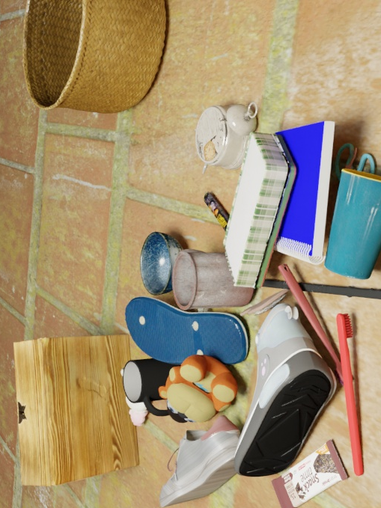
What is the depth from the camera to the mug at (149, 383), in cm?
125.6
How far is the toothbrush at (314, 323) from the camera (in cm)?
94.0
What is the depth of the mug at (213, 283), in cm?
108.5
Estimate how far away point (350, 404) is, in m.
0.88
